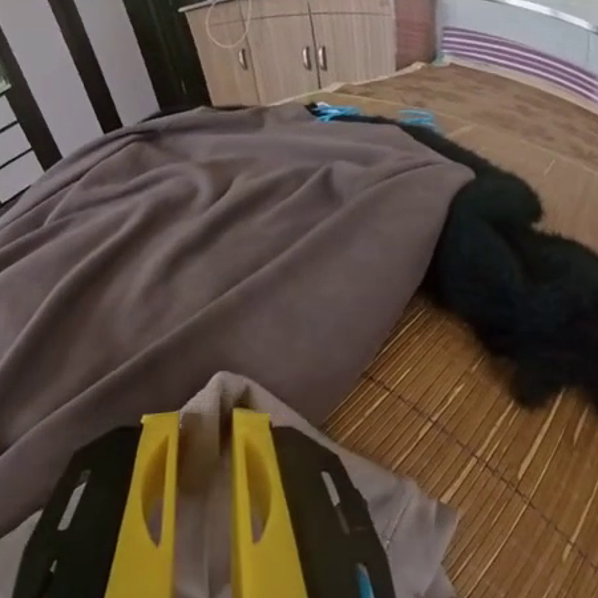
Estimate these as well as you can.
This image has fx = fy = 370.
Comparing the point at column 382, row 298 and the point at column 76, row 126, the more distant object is the point at column 76, row 126.
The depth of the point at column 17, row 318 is 33.6 cm.
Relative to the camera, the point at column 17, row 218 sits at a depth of 52.4 cm.
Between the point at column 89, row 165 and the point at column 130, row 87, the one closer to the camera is the point at column 89, row 165.
